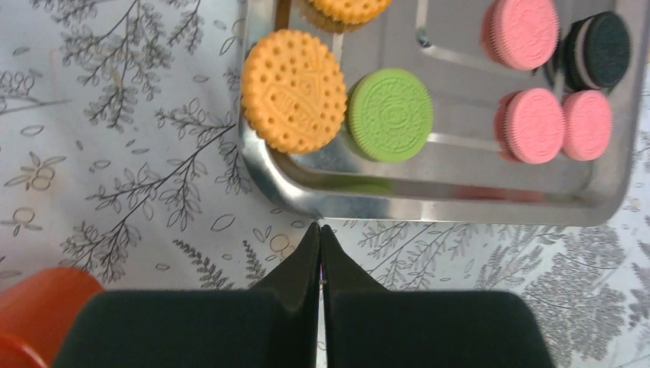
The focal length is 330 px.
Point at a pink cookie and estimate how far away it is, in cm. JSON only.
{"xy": [588, 110], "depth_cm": 21.3}
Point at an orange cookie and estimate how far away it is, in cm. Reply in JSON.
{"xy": [294, 96], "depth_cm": 13.3}
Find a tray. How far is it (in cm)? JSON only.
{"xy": [459, 183], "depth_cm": 19.0}
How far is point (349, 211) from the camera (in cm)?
15.4
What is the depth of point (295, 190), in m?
0.144
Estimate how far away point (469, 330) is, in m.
0.031
